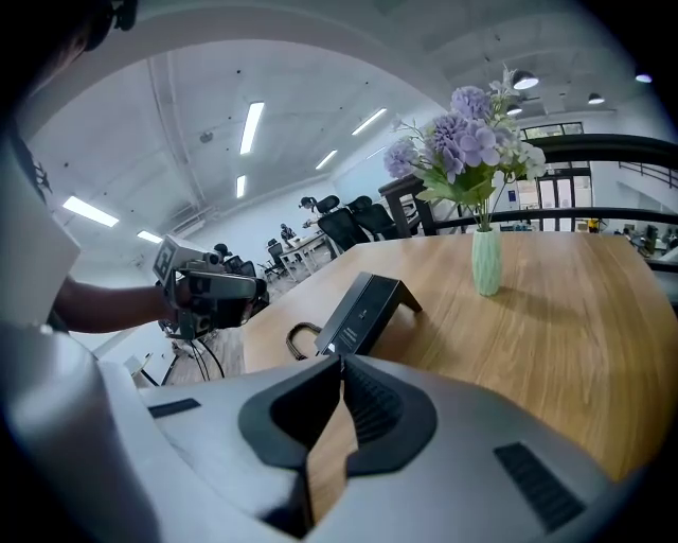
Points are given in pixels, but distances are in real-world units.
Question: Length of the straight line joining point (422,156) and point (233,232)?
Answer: 5.55 metres

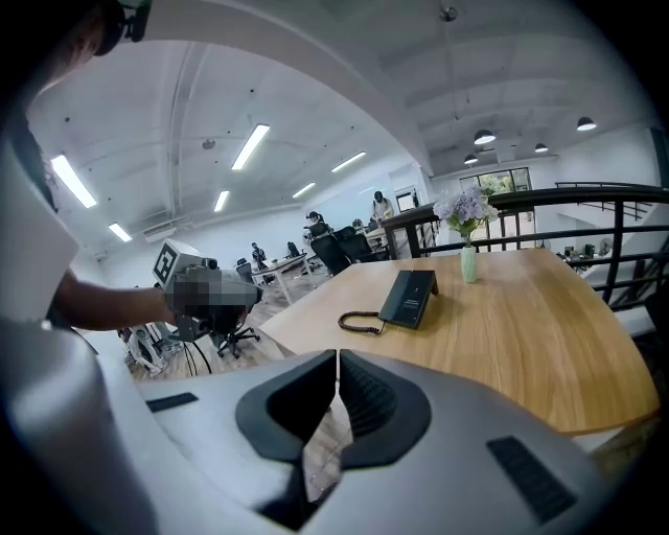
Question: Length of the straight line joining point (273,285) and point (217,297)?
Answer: 4.83 metres

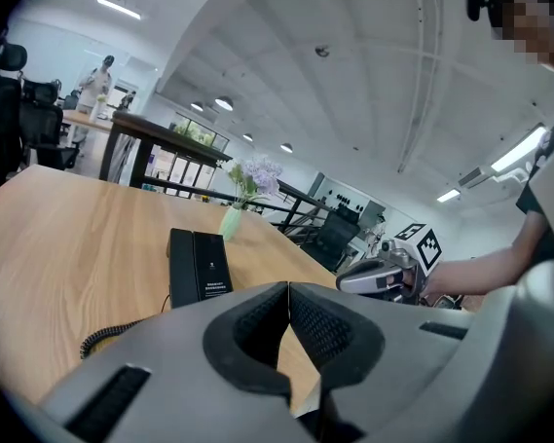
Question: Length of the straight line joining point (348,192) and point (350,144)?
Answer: 2.10 metres

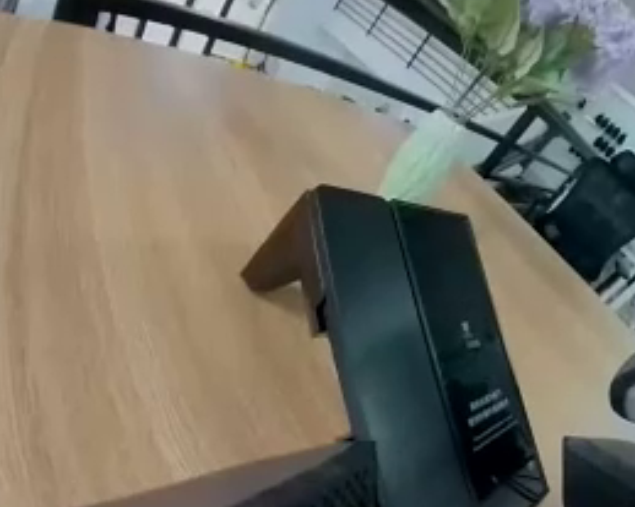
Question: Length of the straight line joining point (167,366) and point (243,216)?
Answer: 0.14 metres

